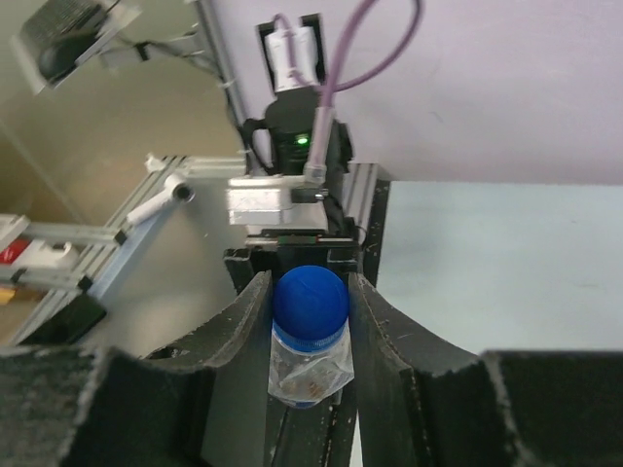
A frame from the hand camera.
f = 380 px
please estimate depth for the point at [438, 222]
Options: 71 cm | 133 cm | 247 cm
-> 71 cm
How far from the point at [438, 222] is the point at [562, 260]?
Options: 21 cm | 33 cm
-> 21 cm
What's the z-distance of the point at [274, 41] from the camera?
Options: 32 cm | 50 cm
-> 50 cm
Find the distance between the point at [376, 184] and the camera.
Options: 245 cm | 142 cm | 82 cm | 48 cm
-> 82 cm
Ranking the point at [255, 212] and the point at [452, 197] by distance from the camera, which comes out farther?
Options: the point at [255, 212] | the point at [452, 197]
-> the point at [452, 197]
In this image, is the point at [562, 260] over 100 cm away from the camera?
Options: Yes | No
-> No
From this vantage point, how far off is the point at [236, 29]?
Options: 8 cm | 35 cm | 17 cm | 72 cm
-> 72 cm
